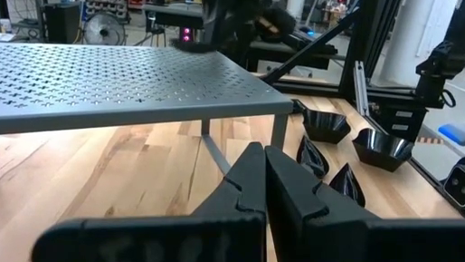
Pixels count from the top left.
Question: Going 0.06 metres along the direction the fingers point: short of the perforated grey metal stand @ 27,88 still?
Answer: Yes.

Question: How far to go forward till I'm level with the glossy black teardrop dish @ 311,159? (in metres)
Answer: 0.300 metres.

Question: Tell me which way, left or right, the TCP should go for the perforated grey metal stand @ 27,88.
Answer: Left.

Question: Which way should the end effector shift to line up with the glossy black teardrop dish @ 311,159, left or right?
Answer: Right.

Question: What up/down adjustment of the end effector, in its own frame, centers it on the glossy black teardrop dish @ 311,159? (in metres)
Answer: 0.176 metres down.

